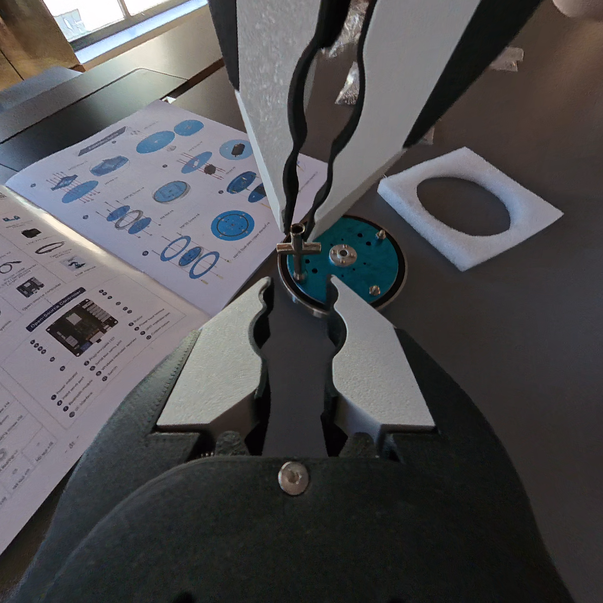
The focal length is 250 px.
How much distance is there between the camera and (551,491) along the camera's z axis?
140mm

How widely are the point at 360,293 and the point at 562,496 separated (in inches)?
6.13

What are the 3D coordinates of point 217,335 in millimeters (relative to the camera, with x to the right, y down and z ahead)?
(-31, 12, 92)

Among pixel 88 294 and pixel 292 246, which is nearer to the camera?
pixel 292 246

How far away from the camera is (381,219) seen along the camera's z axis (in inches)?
9.46

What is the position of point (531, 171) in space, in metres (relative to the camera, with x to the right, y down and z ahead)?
(0.250, -0.141, 0.275)

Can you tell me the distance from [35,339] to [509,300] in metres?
0.34

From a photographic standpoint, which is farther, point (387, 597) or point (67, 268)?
point (67, 268)

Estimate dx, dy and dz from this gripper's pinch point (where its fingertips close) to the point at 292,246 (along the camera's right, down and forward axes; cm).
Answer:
(-0.5, -1.8, -0.5)

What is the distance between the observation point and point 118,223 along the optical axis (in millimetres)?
234

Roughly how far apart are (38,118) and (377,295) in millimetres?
477

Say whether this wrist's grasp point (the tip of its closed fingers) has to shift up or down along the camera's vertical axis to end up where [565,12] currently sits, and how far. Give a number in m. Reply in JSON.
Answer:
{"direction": "up", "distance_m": 0.122}

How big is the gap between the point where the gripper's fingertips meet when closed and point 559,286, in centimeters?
21.4

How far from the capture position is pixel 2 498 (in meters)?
0.13

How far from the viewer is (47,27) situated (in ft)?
6.15

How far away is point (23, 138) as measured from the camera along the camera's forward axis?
302 mm

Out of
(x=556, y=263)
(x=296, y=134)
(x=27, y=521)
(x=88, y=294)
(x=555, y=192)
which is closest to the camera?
(x=296, y=134)

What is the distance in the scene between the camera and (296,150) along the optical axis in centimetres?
9.9

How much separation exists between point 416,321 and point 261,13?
18.1cm

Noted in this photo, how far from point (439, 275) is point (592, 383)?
117mm

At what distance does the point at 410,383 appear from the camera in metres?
0.07

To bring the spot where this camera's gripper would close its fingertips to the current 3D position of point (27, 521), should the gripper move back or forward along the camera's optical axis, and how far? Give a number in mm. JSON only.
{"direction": "back", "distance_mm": 24}

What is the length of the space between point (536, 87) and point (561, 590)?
570 millimetres

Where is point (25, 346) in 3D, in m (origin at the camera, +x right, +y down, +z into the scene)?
(-0.180, 0.029, 0.165)

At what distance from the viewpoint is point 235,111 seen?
335 mm

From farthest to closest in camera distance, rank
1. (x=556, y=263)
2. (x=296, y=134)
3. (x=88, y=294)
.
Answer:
(x=556, y=263) > (x=88, y=294) > (x=296, y=134)
